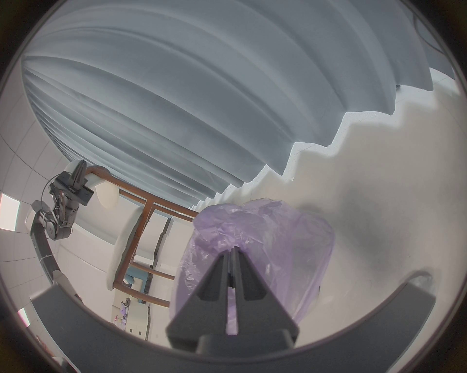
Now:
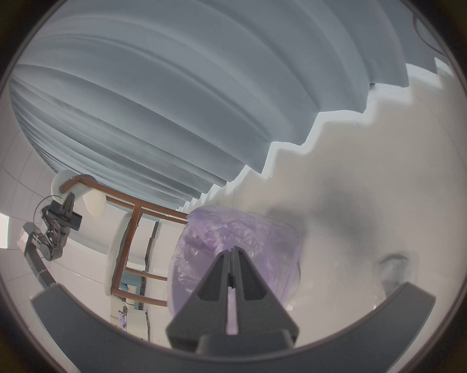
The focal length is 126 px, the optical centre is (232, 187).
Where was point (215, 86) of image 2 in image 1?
[237, 79]
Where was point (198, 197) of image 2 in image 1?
[212, 197]
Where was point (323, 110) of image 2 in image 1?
[350, 110]
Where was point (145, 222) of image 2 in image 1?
[157, 218]
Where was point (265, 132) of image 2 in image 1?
[288, 131]
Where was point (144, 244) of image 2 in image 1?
[154, 239]
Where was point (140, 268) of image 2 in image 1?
[148, 262]
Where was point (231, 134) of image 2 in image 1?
[252, 131]
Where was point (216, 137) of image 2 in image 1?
[237, 133]
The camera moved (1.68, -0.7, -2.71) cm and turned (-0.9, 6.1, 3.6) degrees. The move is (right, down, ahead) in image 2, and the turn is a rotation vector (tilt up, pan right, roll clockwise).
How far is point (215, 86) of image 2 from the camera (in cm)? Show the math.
Same point in image 1: (237, 79)
Lens distortion: too large to triangulate
Depth by eye ≈ 29.6 cm
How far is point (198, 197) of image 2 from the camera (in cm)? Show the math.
Same point in image 1: (212, 197)
Lens distortion: small
Without the rotation = (212, 197) rotated by (0.9, -6.1, -3.6) degrees = (199, 197)
Disparity in x = 199 − 198 = 1 px, too small to triangulate
Depth by eye ≈ 88.6 cm
